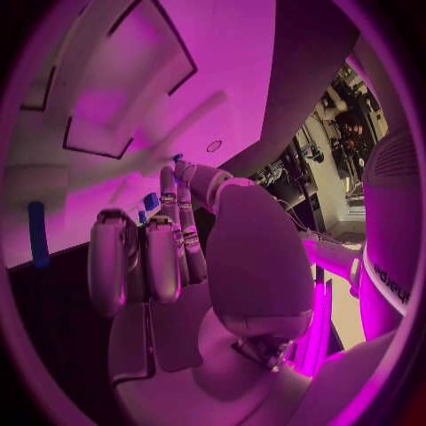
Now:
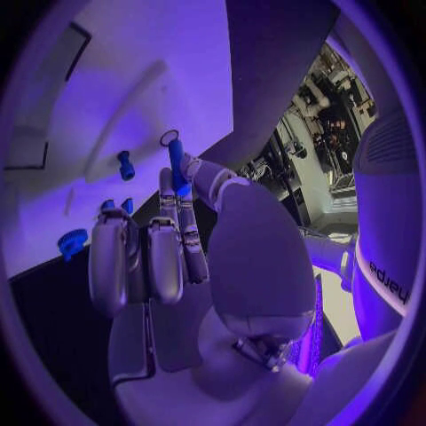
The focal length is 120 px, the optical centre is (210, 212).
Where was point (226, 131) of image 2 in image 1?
[254, 140]
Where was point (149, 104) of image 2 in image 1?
[206, 119]
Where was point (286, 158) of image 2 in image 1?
[303, 162]
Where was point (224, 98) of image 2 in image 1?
[258, 116]
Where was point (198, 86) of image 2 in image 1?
[241, 107]
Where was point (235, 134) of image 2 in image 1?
[260, 142]
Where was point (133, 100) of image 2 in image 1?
[196, 115]
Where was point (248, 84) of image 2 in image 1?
[276, 104]
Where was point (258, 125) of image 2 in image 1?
[280, 134]
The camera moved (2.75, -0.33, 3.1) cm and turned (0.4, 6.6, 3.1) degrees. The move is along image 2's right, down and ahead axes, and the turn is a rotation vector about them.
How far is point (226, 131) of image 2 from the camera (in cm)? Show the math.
Match in image 1: (254, 140)
Lens distortion: too large to triangulate
Depth by eye ~ 19.4 cm
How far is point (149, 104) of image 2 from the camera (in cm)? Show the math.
Match in image 1: (206, 119)
Lens distortion: too large to triangulate
Depth by eye ~ 7.2 cm
